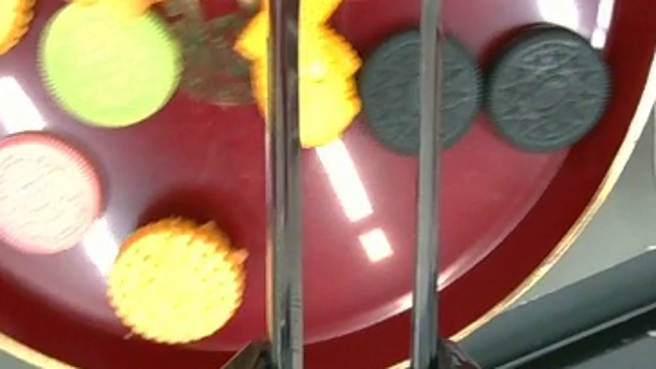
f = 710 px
Horizontal move in the image needed to bring the pink cookie at column 37, row 189 to the flower cookie at column 304, row 55: right.
Relative to the cookies, the flower cookie at column 304, row 55 is on the right in the image.
Vertical direction in the photo, the cookies to the pink cookie at column 37, row 189: down.
